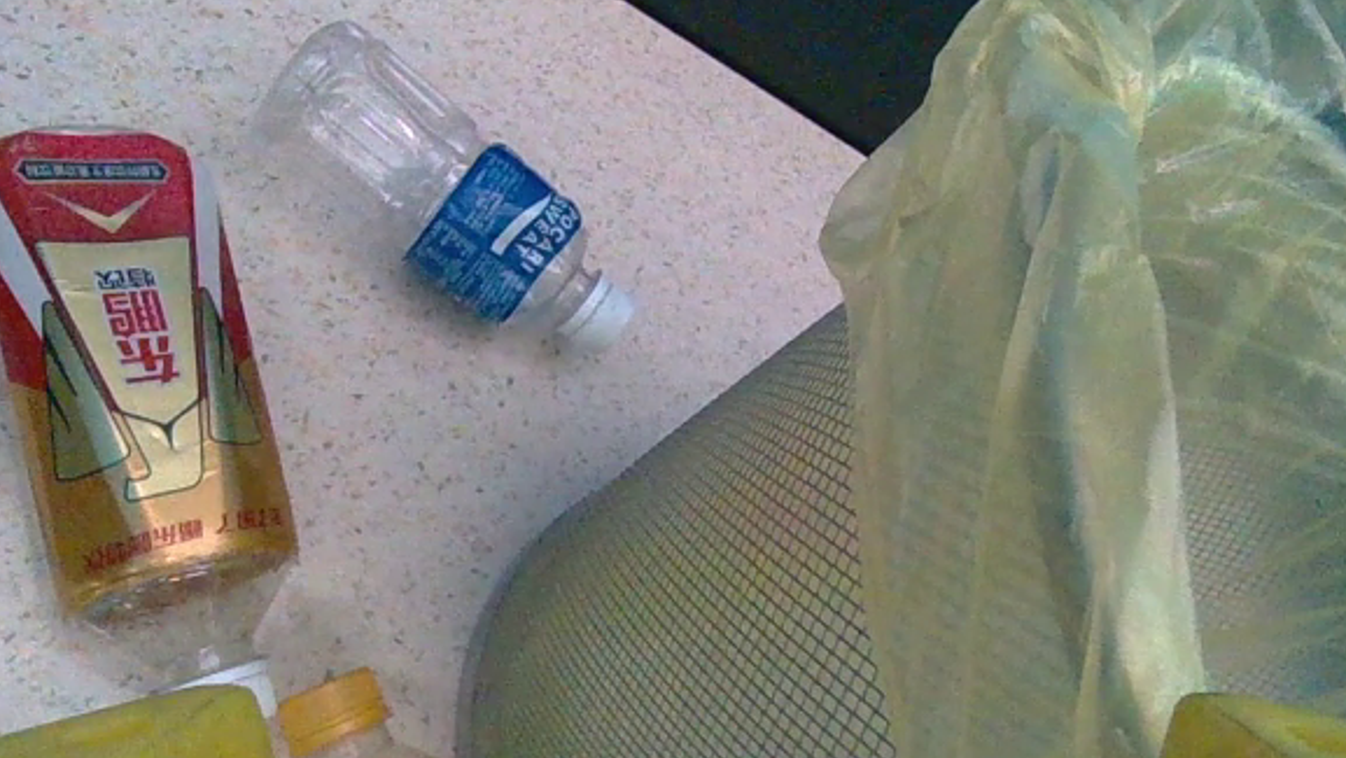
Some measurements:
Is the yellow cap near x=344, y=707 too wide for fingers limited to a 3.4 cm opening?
no
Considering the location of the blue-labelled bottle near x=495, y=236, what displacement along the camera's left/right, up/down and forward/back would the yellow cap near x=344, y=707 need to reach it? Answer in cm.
2.8 cm to the right / 15.7 cm up / 8.0 cm forward
